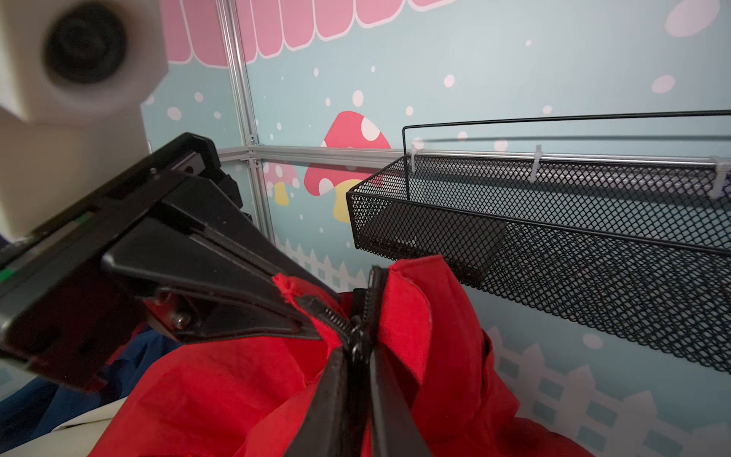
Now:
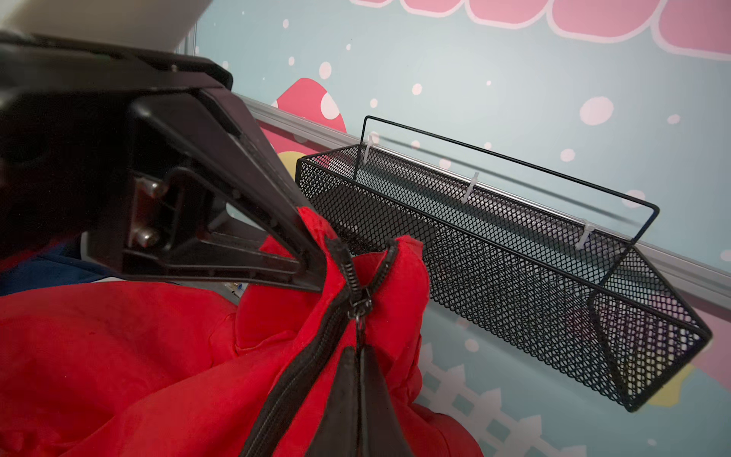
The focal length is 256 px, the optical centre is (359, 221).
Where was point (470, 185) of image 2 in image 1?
[534, 161]
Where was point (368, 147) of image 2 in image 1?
[413, 156]
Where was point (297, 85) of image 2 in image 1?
[338, 120]
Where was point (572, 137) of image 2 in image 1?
[664, 61]
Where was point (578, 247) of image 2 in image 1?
[714, 195]
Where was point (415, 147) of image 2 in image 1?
[463, 139]
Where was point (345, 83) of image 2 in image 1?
[378, 103]
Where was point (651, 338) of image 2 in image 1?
out of view
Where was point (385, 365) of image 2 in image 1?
moved
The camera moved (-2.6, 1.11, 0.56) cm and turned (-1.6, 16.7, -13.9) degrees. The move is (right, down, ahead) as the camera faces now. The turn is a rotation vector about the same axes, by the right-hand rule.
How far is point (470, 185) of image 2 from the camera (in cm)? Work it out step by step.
Same point in image 1: (534, 161)
Lens distortion: small
Without the rotation = (534, 161) rotated by (1.6, -16.7, 13.9) degrees = (450, 192)
Disparity in x = 450 − 470 = -20 px
Pixels from centre = 450 − 359 = 91 px
Depth = (focal length × move right − pixels from centre × move ahead) ÷ disparity = (256 × (-2.6) − 91 × 0.56) ÷ (-20) = (-665.6 − 50.96) ÷ (-20) = -716.56 ÷ (-20) = 35.8 cm
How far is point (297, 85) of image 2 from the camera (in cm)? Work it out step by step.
Same point in image 1: (338, 120)
Lens distortion: small, but non-square pixels can throw off triangulation
Depth by eye ≈ 50.5 cm
